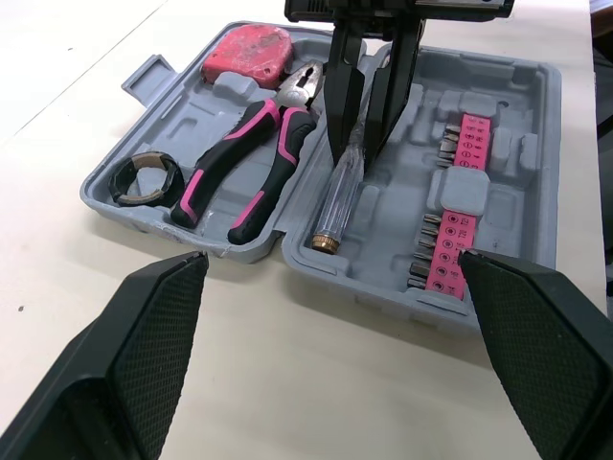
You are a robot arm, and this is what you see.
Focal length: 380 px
**Ranking the tool case at <522, 182> and the black tape roll at <145, 176> by distance from the camera, which comes out farther?**
The black tape roll

**Estimate depth: the pliers at <274, 188>.**
Around 20.4 cm

**Estimate the camera's range to the red tape measure at <246, 53>.**
Around 28.3 cm

**How far off is the tool case at <522, 182> from the pliers at <274, 188>?**
Around 13.4 cm

**Pixel <198, 93> is less than 10 cm from camera, true?**
No

